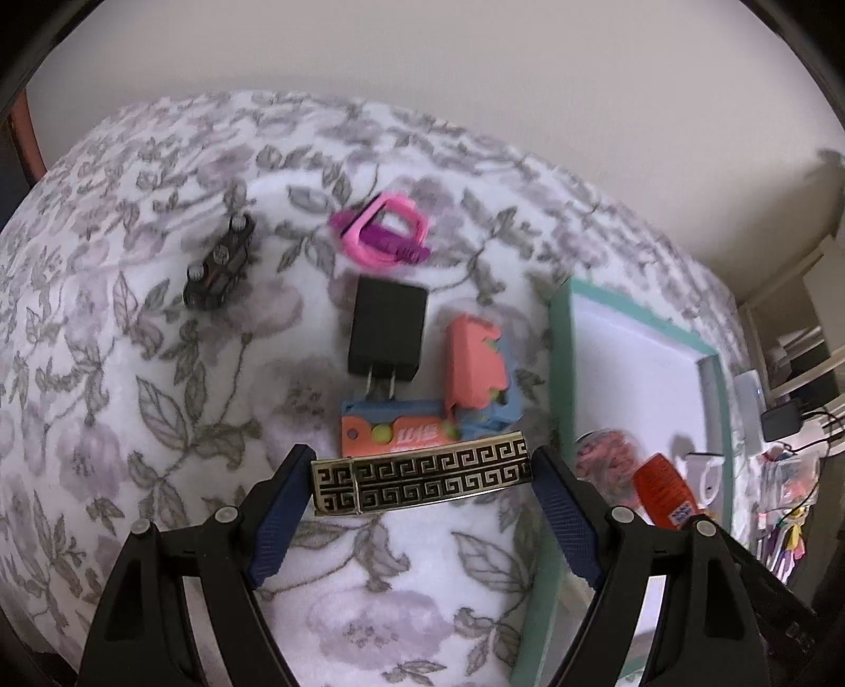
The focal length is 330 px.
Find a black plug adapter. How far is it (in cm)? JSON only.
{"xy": [389, 326], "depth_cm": 17.3}
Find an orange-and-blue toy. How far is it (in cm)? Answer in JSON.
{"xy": [452, 402], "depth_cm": 15.8}
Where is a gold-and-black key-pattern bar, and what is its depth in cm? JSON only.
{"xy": [421, 478], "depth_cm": 10.8}
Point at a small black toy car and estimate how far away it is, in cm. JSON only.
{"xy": [218, 263], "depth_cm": 16.4}
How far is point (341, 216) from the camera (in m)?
0.22
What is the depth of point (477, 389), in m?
0.16
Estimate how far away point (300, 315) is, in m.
0.19
